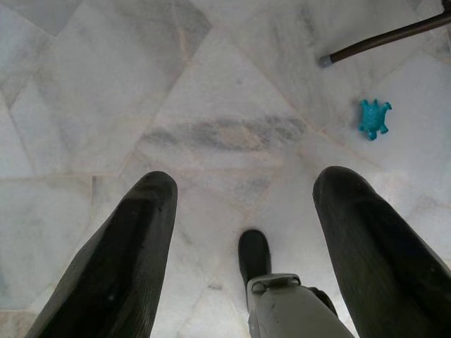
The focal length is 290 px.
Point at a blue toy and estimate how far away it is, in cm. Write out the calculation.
Position in the image: (373, 117)
Edge pixels: (372, 140), (376, 100)
Apparent span = sqrt((376 - 372)^2 + (140 - 100)^2) = 40 px
Real span: about 9.1 cm
Depth = focal length * real span / apparent span = 290 * 9.1 / 40 = 66.0 cm
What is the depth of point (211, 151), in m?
0.667
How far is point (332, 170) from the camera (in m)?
0.099
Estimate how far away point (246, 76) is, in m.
0.672
